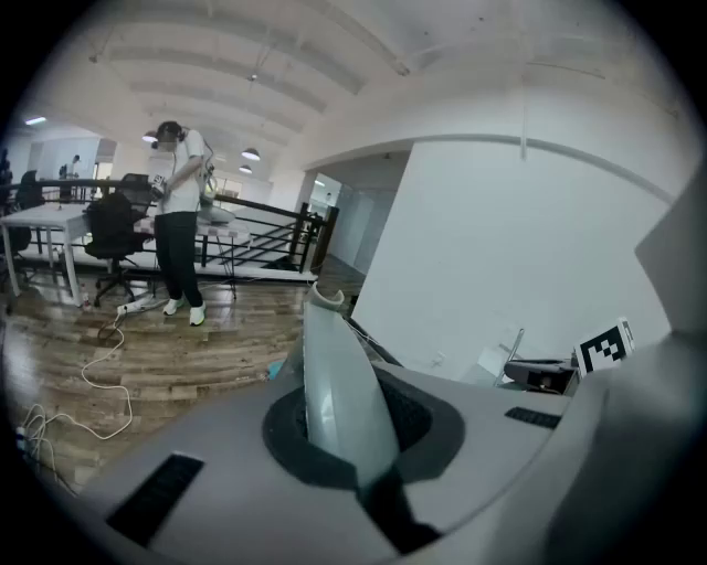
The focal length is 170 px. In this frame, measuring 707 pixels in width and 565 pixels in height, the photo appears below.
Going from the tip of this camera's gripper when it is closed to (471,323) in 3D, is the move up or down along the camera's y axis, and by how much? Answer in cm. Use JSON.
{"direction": "down", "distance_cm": 25.2}

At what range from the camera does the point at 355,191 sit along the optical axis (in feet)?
17.053

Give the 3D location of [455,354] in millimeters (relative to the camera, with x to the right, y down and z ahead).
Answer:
(746, 551, 1073)

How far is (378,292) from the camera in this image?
5.490ft

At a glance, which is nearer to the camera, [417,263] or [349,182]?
[417,263]

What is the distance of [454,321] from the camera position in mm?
1112

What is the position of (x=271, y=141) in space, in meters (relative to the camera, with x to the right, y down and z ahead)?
(-3.020, -5.024, 4.601)

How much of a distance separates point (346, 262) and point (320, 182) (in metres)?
2.663

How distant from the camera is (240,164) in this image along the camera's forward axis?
5162mm

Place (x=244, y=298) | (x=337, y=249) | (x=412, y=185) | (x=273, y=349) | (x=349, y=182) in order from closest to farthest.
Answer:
1. (x=273, y=349)
2. (x=412, y=185)
3. (x=244, y=298)
4. (x=349, y=182)
5. (x=337, y=249)

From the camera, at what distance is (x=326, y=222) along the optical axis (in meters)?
2.556

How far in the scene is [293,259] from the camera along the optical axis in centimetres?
286.5

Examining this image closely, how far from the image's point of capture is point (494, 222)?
3.056 feet

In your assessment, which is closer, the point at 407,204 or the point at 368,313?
the point at 407,204

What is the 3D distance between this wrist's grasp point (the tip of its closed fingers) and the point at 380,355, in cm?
164.2

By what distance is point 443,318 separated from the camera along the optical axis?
3.860ft

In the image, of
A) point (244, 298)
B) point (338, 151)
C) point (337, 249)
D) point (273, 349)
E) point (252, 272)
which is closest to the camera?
point (273, 349)

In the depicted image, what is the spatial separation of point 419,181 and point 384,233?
0.607 meters

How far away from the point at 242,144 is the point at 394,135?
6234mm

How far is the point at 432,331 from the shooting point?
123.2 centimetres

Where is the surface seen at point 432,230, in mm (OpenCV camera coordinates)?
(643, -424, 1286)

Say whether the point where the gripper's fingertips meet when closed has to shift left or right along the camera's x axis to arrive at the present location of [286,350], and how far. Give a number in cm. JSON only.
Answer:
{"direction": "left", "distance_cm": 57.0}

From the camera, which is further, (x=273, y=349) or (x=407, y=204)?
(x=407, y=204)

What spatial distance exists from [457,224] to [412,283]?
60.3 cm

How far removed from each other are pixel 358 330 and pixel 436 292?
97.8 centimetres

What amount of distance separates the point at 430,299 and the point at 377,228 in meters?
3.548

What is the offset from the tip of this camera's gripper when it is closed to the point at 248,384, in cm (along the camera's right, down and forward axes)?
(-68.8, 60.8, 74.4)
